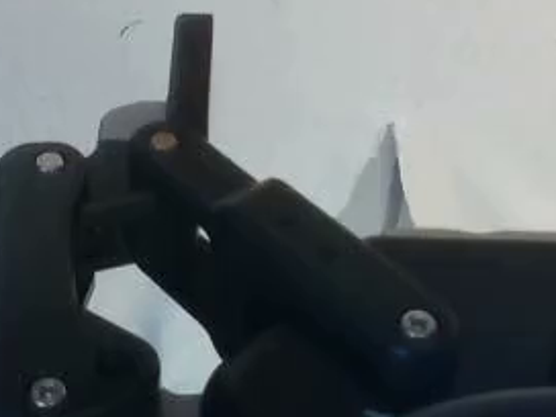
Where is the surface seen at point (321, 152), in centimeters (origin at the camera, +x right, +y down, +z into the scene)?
(2.5, -3.2, 70.7)

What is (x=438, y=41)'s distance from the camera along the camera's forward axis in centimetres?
65.1

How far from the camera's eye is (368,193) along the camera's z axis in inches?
28.63

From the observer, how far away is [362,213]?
73.9 cm

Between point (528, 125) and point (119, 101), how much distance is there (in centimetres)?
22.6

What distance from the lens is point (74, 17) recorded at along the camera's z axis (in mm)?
646

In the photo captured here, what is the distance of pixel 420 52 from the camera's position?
2.153 feet

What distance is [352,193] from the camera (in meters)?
0.728

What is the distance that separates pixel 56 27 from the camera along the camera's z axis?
65.1cm

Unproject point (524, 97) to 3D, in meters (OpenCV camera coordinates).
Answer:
(0.133, -0.060, 0.675)

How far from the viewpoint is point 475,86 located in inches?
26.44

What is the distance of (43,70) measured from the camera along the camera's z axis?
2.207 ft

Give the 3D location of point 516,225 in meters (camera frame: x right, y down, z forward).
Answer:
(0.141, 0.010, 0.742)
